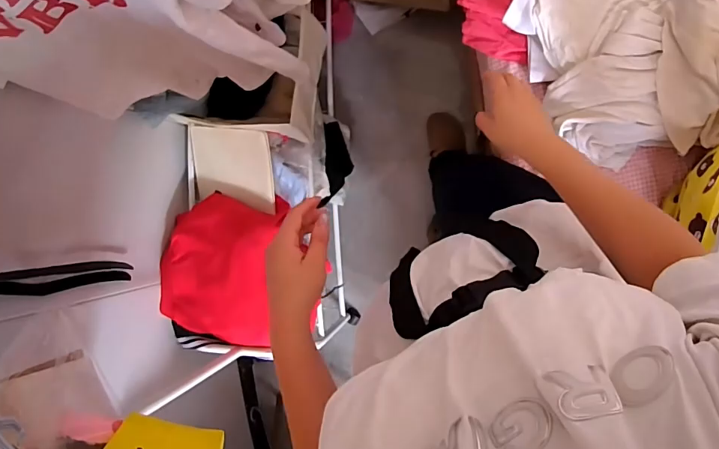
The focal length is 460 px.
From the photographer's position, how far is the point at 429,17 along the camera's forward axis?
4.246ft

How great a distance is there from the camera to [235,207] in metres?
1.051

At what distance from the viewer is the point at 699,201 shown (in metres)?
0.507

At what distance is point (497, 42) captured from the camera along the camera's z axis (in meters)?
0.729

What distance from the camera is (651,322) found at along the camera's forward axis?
0.659 feet

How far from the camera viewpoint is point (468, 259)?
0.418 metres

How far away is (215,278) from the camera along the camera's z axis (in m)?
0.960

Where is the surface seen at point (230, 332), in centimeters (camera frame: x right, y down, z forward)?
(-27.6, 23.3, 94.0)

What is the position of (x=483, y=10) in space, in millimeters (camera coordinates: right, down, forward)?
(214, -378, 731)

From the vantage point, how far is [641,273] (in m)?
0.348

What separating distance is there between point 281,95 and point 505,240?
26.37 inches

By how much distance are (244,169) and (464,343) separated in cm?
81.8

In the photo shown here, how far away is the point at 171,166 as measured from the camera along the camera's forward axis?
3.560 ft

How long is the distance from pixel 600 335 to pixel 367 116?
3.918ft

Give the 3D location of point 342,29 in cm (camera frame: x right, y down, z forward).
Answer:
(-6.1, -57.3, 127.4)

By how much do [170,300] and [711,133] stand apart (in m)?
1.123
